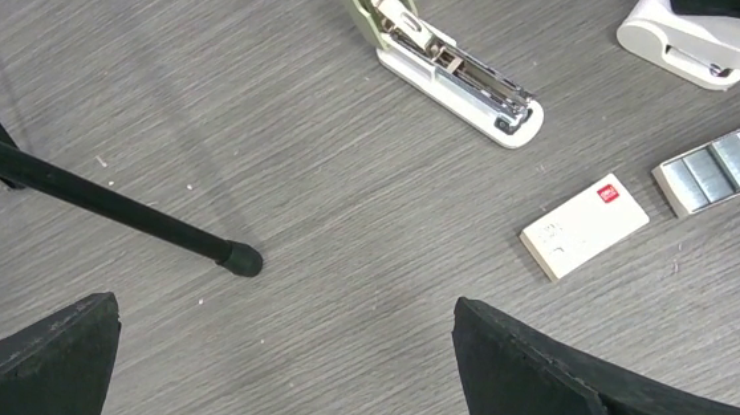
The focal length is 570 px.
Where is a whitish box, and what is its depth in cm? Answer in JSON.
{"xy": [584, 224], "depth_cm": 29.3}
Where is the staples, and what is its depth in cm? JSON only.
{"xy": [734, 161], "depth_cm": 28.5}
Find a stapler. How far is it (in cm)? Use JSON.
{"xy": [435, 41], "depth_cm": 31.4}
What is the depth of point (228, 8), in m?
0.381
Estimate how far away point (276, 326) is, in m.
0.336
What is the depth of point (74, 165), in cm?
38.6
